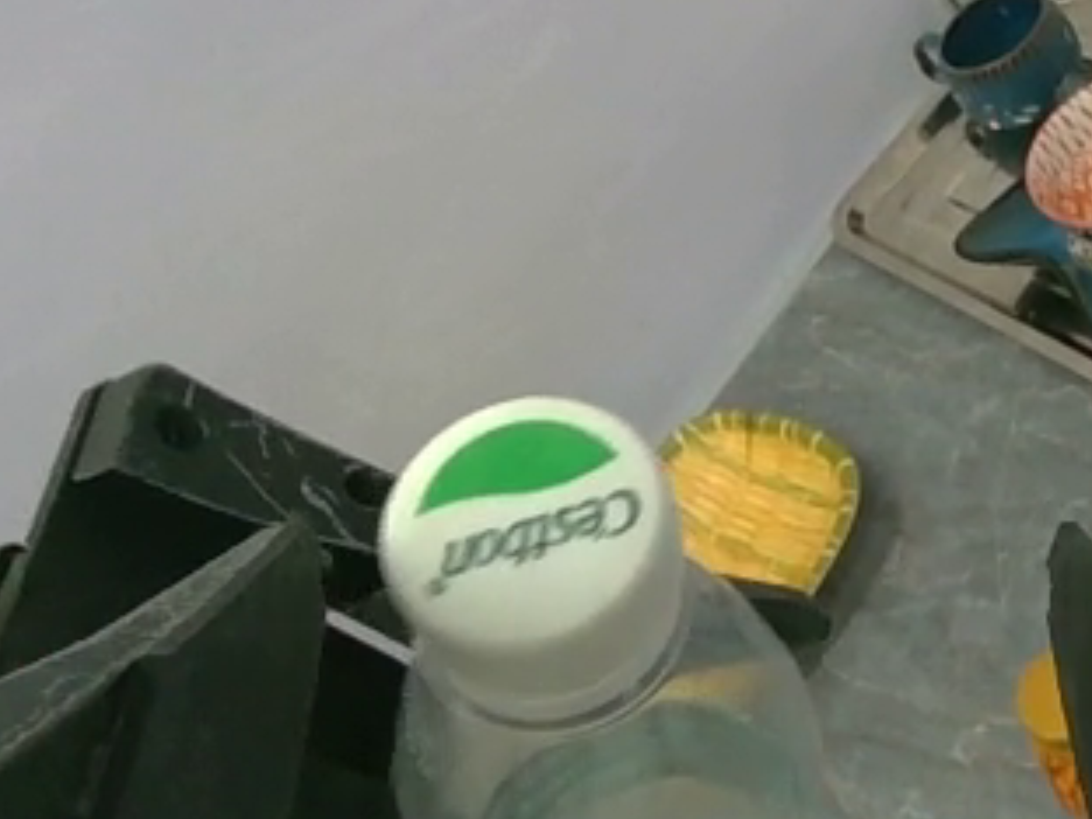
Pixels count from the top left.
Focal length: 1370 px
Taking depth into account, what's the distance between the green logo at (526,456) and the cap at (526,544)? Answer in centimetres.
Best guess: 1 cm.
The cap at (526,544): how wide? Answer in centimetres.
About 3 cm, judging by the image.
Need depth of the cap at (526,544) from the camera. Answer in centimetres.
Somewhere near 15 cm.
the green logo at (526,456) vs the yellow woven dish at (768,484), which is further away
I think the yellow woven dish.
